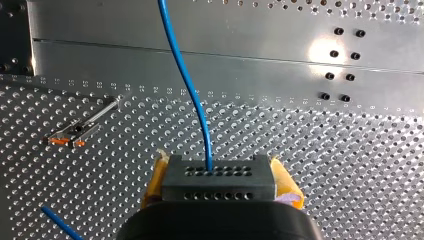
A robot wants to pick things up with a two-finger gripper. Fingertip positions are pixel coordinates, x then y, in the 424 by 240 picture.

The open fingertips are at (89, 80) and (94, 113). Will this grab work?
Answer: No

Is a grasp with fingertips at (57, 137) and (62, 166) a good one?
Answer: No

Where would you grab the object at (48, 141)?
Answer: [[70, 117], [76, 147]]

